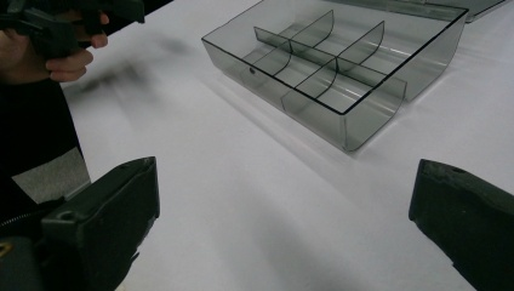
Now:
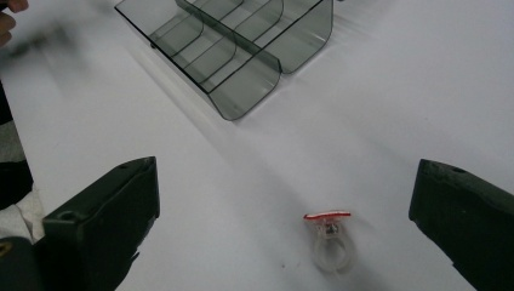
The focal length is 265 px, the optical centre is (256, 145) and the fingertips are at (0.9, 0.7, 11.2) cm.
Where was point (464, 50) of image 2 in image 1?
out of view
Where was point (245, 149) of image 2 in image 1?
[372, 185]
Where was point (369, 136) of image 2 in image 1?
out of view
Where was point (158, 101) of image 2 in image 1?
[247, 131]
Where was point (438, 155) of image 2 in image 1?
out of view
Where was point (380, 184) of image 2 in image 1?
out of view
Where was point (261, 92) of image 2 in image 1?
[381, 121]
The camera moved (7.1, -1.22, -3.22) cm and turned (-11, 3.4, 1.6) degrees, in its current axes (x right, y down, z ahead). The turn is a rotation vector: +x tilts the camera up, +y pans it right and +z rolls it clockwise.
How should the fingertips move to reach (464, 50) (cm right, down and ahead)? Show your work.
Match in image 1: out of view, so can't triangulate
Depth by eye ≈ 19.6 cm
Right of the camera ≈ 15.6 cm
Down from the camera ≈ -7.1 cm
Offset = (right, down, depth) - fingertips = (15.6, -7.1, 19.6) - (0.9, 0.7, 11.2) = (14.7, -7.8, 8.4) cm
Between the fingers? no
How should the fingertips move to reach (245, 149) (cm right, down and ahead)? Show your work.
Match in image 1: (372, 185)
Lens distortion: small
With the camera's turn undone = (372, 185) rotated by (11, -3.4, -1.6) degrees = (353, 131)
Parallax in x = 353 - 245 = 108 px
Pixels from centre = 353 - 256 = 97 px
Depth = (focal length * move right - pixels from centre * move ahead) / parallax = (265 * 7.1 - 97 * (-3.22)) / 108 = (1881.5 - (-312.34)) / 108 = 2193.84 / 108 = 20.3 cm
Right of the camera = (x - centre x) * depth / focal length = (245 - 256) * 20.3 / 265 = -0.8 cm
Down from the camera = (y - centre y) * depth / focal length = (149 - 145) * 20.3 / 265 = 0.3 cm
Offset = (right, down, depth) - fingertips = (-0.8, 0.3, 20.3) - (0.9, 0.7, 11.2) = (-1.7, -0.4, 9.1) cm
Between the fingers? no
